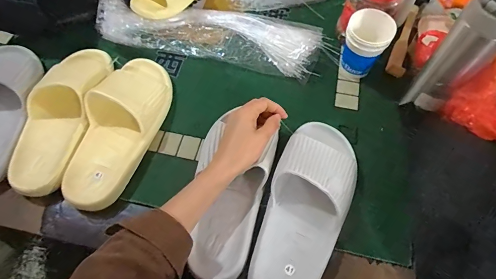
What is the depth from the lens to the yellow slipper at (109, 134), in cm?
48.9
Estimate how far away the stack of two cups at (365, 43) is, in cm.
53.5
